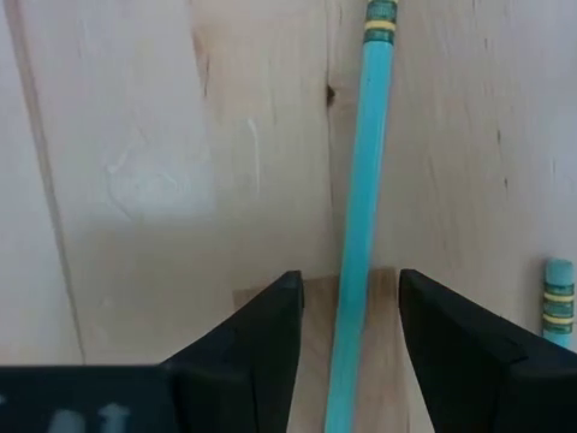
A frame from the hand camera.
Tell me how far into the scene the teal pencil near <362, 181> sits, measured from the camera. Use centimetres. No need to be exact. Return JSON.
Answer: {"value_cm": 10}
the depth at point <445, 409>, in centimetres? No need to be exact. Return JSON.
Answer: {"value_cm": 8}
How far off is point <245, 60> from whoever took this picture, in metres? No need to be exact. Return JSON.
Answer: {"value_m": 0.09}
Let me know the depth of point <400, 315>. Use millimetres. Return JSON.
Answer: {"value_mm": 105}
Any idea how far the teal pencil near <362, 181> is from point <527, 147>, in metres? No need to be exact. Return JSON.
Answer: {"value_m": 0.05}
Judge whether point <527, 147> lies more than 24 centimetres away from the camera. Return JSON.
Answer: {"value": false}
